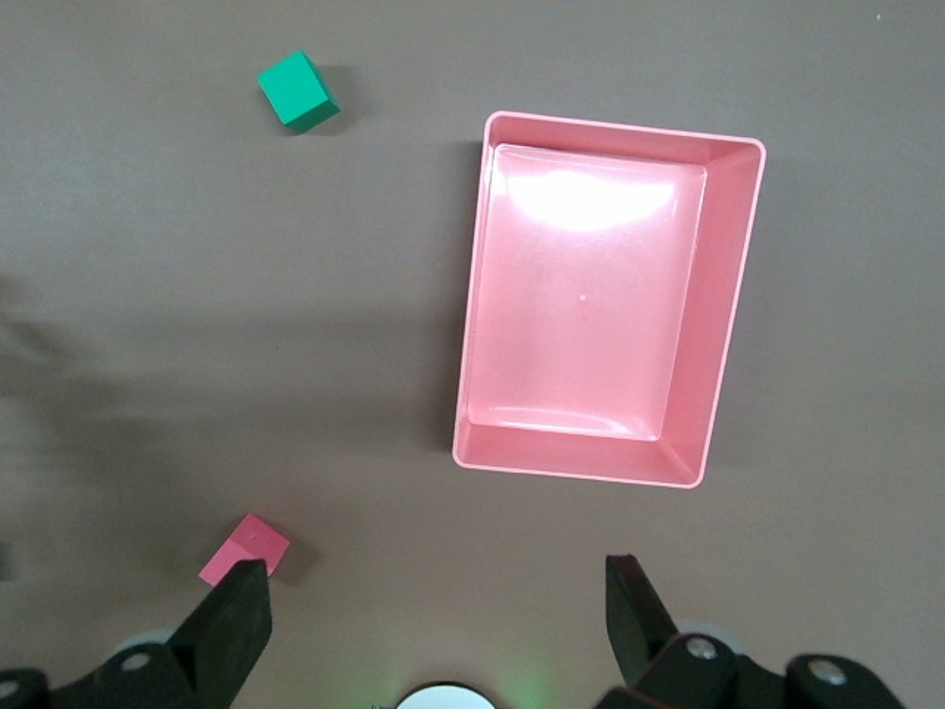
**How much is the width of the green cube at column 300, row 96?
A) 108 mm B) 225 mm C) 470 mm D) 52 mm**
D)

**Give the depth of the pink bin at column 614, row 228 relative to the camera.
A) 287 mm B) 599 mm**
B)

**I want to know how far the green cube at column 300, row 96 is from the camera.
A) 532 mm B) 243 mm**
A)

